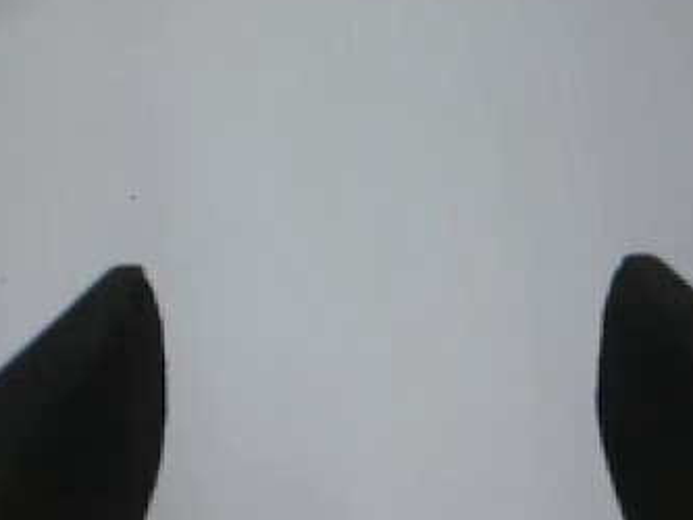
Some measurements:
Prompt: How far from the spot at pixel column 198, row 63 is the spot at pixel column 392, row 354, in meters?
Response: 0.148 m

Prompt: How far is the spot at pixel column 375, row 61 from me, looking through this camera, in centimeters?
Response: 40.3 cm

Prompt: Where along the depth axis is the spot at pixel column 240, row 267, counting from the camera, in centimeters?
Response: 36.5 cm

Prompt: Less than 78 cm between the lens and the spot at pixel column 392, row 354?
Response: yep

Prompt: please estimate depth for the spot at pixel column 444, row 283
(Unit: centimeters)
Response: 35.6 cm

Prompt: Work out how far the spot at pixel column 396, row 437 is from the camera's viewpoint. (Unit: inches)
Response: 13.1 in

